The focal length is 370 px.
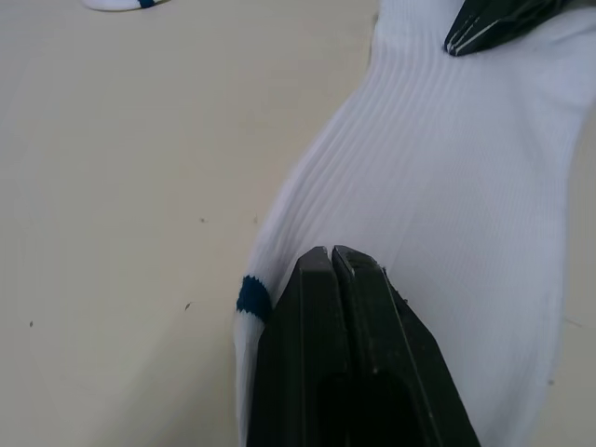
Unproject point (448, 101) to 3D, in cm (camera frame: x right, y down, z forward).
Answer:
(5.6, -4.5, 13.7)

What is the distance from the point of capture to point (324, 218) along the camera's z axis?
0.104 meters

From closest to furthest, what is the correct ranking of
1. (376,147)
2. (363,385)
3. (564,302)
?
(363,385) → (564,302) → (376,147)

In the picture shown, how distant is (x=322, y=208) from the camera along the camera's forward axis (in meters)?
0.106

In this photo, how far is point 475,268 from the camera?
3.88 inches

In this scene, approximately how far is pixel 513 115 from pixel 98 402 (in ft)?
0.514

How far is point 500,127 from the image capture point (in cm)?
13.0

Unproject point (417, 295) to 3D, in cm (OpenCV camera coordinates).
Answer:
(3.2, 1.9, 9.7)

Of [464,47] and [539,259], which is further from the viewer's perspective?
[464,47]

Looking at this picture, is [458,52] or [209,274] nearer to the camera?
[209,274]

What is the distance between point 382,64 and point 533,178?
7.2 cm

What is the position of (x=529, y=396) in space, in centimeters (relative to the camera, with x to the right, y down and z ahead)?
(5.1, 3.8, 8.0)

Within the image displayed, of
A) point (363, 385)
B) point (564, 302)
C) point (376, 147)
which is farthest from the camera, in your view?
point (376, 147)

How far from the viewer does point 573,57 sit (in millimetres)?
140

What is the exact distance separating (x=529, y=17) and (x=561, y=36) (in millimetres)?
17

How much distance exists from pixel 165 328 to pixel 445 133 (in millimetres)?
108

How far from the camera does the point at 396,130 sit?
12.6 cm

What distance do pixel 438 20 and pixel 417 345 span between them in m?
0.152

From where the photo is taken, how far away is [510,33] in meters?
0.142

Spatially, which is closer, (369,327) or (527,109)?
(369,327)

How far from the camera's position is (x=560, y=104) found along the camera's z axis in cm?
13.1

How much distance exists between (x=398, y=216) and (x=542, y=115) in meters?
0.073

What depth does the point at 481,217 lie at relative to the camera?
0.351 feet
